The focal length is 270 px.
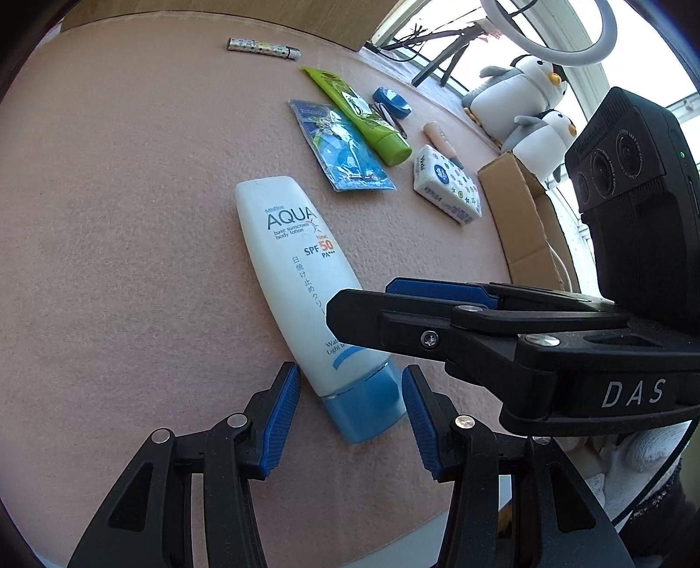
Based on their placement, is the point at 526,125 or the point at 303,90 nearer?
the point at 303,90

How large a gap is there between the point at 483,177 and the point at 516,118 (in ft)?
0.833

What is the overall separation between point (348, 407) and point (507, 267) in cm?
28.0

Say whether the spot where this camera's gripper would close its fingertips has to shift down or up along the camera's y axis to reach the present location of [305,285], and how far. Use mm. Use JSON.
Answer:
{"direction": "up", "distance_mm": 40}

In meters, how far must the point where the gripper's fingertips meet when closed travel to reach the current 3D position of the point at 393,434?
0.057

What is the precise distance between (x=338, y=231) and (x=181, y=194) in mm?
100

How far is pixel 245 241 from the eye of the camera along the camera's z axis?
125 mm

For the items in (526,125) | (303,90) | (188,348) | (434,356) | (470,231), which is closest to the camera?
(434,356)

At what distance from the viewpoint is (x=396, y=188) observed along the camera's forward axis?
0.649 ft

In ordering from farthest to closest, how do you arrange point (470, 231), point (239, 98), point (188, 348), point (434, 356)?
point (470, 231)
point (239, 98)
point (188, 348)
point (434, 356)

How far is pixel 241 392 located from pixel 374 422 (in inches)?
2.50

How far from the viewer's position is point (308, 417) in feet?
0.410

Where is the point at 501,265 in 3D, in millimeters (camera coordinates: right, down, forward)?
(179, -39, 284)

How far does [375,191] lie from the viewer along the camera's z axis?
0.649ft

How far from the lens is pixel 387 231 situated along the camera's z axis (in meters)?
0.192

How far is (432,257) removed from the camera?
0.696 feet

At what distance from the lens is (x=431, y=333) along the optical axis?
0.246 ft

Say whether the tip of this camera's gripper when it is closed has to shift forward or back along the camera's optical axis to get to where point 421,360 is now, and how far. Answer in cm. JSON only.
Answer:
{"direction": "forward", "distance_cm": 4.4}

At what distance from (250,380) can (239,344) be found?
0.059 ft

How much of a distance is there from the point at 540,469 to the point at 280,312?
0.377 ft

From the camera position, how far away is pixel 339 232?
16.8cm

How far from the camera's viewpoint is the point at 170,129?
12.0 cm

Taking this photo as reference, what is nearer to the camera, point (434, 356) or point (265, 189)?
point (434, 356)

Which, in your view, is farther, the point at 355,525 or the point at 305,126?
the point at 305,126

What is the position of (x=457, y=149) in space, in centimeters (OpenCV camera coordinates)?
(15.4, -21.8, 32.7)

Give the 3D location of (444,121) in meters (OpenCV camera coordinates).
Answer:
(0.150, -0.286, 0.347)

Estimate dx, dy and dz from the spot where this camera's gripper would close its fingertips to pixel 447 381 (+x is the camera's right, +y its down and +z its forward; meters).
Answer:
(0.071, 0.026, 0.052)
